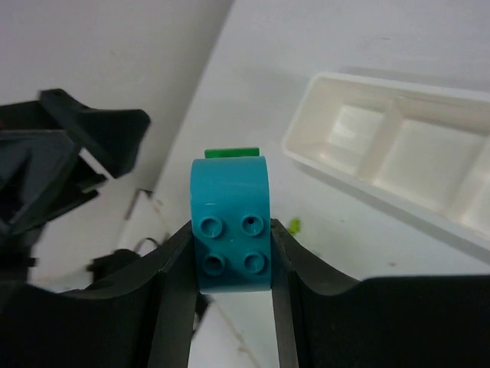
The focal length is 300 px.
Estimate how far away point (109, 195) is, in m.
0.733
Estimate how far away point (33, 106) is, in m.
0.260
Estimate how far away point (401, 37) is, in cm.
33.0
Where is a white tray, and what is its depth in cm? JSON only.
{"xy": [407, 143], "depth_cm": 29.7}
